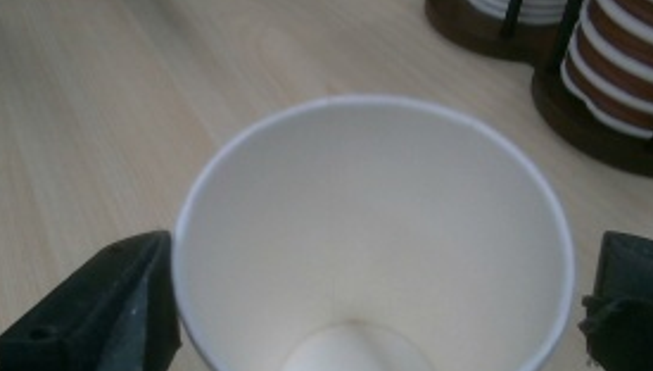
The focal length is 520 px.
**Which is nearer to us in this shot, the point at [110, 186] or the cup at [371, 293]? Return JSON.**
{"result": "cup at [371, 293]"}

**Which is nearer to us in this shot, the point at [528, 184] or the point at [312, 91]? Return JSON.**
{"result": "point at [528, 184]"}

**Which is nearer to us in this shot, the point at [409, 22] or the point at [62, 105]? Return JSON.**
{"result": "point at [62, 105]"}

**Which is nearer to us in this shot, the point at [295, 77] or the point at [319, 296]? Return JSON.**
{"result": "point at [319, 296]"}

